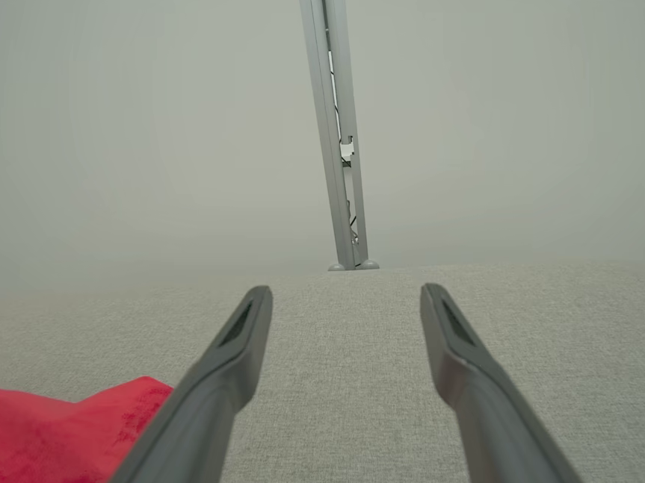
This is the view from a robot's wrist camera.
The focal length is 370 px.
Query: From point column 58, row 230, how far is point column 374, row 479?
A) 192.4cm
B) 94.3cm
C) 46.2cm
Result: B)
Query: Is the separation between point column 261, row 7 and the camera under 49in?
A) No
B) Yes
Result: B)
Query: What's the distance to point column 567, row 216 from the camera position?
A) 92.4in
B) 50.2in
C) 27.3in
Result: C)
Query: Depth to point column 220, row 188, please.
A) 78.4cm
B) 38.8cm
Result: A)
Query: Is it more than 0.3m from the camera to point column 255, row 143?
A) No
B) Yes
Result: B)
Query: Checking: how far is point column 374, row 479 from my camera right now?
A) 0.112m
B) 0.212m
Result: B)
